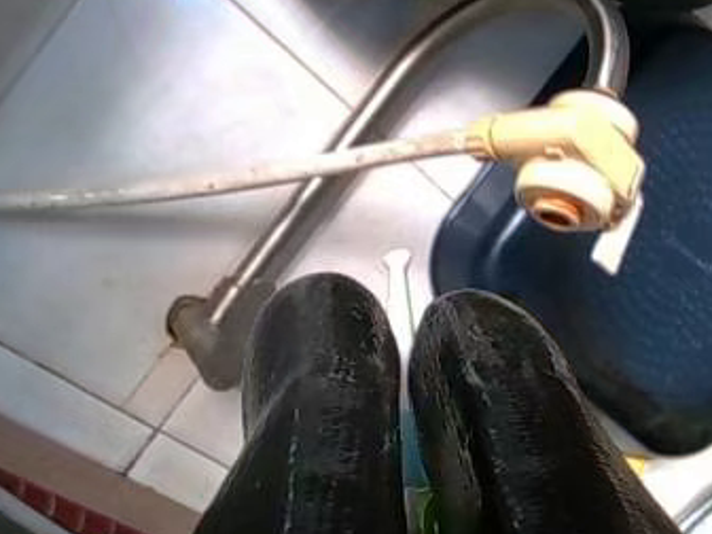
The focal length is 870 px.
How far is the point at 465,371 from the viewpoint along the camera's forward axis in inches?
2.99

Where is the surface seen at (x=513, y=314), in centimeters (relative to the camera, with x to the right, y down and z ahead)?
(1.6, 0.5, 8.8)

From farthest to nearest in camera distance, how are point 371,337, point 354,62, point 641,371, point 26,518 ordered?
point 641,371 → point 354,62 → point 26,518 → point 371,337

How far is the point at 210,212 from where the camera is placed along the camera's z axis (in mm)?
524

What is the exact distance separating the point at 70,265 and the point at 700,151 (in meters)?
0.418

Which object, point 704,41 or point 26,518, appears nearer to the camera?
point 26,518

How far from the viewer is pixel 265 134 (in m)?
0.528

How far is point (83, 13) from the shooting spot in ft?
1.524

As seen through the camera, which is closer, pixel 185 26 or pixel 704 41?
pixel 185 26

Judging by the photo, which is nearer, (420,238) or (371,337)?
(371,337)

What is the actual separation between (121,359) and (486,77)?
301 mm

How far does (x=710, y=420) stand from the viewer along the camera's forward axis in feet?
2.099

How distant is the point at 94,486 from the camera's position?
511mm

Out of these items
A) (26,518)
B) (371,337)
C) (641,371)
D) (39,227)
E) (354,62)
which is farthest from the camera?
(641,371)

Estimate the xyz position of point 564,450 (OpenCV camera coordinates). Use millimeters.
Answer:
(16, 14, 66)

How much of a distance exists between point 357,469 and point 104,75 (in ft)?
1.488

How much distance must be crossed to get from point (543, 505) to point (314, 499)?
16 mm

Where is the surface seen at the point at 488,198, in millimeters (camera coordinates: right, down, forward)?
(90, -46, 583)

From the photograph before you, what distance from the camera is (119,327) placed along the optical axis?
52.3 cm

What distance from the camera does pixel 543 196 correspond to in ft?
1.280

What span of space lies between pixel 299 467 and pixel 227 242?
1.567ft

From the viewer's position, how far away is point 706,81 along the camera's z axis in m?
0.576

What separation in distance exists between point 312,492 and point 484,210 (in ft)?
1.732
